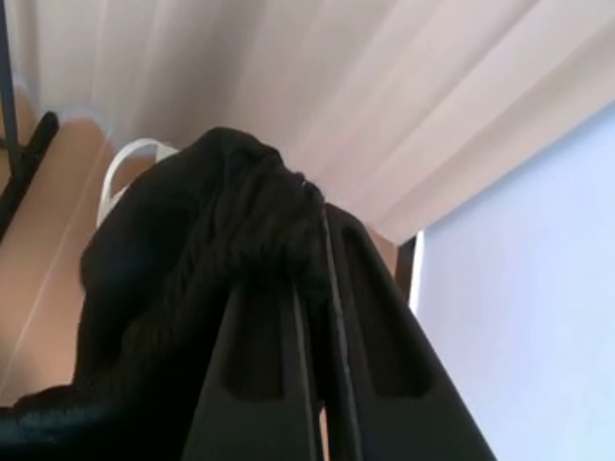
Camera distance of the point at 453,16 (cm)? No need to be exact. Use a full sentence.
Answer: The distance from the camera to the point at 453,16 is 91 centimeters.
I want to know how far the point at 54,30 is from the camera. Use cm. No need to be exact. Use a full sentence.
Answer: The point at 54,30 lies at roughly 107 centimeters from the camera.
How far is the point at 529,63 from where the picture was taken (cm)? No need to be exact. Use a full sentence.
Answer: The distance from the camera to the point at 529,63 is 97 centimeters.
At what distance from the camera does the point at 4,318 appear (cm)? No need to be exact. Use a full sentence.
Answer: Along the camera's viewing axis, the point at 4,318 is 110 centimeters out.
